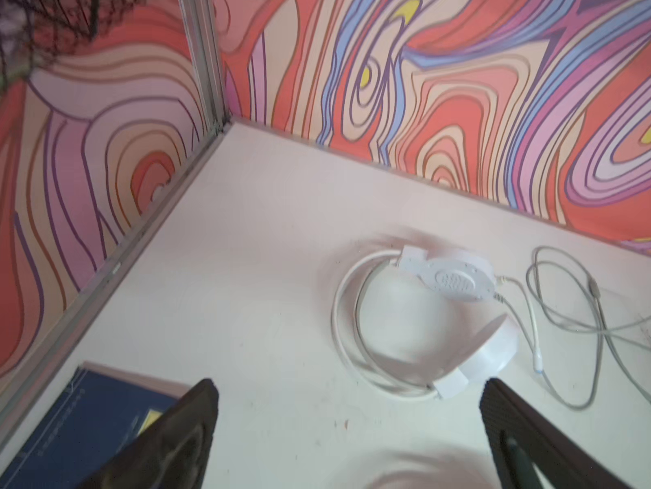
Q1. Depth order question: does the surface at (x=431, y=233) come after the surface at (x=135, y=111) going away from the camera?
A1. Yes.

Q2. camera to the surface at (x=437, y=259) distance pls
A2. ~349 millimeters.

Q3. What's the camera's distance to the surface at (x=630, y=338)?
A3. ~415 millimeters.

Q4. Quick one: depth of the surface at (x=66, y=435)?
A4. ~274 millimeters.

Q5. Say the depth of the surface at (x=175, y=210).
A5. ~423 millimeters.

Q6. Give the depth of the surface at (x=236, y=22) relative to the camera.
A6. ~450 millimeters.

Q7. Estimate the distance that separates the surface at (x=135, y=111) and the surface at (x=630, y=338).
A7. ~835 millimeters.

